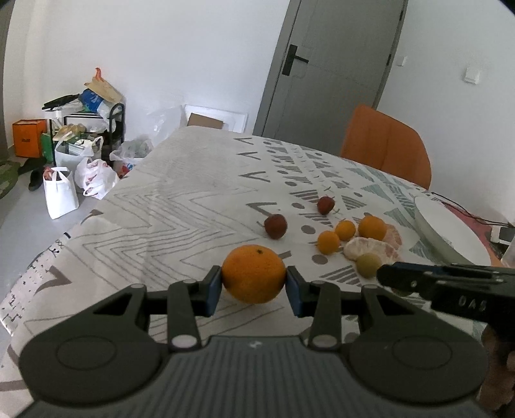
(1) Is the dark brown fruit at (276, 225) over 1 cm wide?
Solution: yep
(2) How must the white bowl at (444, 230) translate in the camera frame (left/right, up/down, forward/back) to arrive where the dark brown fruit at (276, 225) is? Give it in cm. Positive means right and down and forward.
Solution: -36.5, -2.1, -13.8
